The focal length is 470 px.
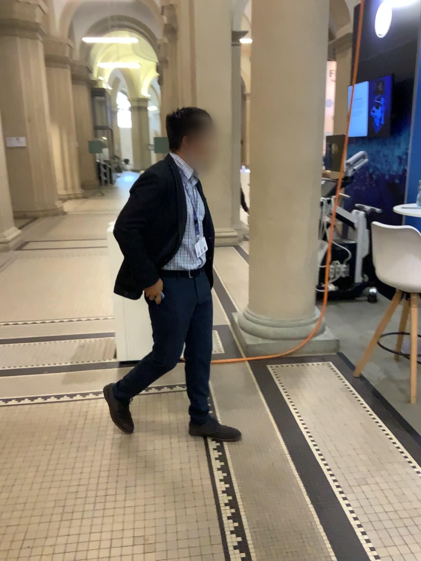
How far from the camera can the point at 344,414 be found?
9.00ft

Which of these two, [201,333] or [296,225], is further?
[296,225]

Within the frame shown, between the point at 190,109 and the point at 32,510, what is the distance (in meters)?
1.92

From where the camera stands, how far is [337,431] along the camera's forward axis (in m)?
2.57

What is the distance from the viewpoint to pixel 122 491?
85.6 inches

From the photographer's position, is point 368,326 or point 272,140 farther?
point 368,326

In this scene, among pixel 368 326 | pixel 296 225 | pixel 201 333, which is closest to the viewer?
pixel 201 333

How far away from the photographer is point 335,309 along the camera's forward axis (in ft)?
14.7

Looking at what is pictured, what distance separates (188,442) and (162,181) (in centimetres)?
138

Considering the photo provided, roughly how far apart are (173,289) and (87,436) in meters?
1.01

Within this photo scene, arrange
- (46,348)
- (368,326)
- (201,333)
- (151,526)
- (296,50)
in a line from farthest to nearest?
1. (368,326)
2. (46,348)
3. (296,50)
4. (201,333)
5. (151,526)

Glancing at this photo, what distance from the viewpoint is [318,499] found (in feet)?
6.84

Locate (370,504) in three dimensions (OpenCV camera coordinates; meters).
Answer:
(0.70, 0.99, 2.06)

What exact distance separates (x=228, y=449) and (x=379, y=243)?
5.01 ft

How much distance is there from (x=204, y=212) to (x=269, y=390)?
1.31m

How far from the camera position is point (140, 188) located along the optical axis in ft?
6.82

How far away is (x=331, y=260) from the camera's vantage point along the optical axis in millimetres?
4668

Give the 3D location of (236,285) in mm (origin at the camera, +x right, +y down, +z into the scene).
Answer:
(267, 63, 4922)

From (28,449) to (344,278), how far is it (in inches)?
131

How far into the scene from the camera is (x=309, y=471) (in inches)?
89.4

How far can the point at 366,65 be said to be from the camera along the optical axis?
4680mm

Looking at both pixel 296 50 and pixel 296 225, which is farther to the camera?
pixel 296 225

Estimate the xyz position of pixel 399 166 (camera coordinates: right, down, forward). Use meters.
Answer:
(1.80, -1.08, 4.51)
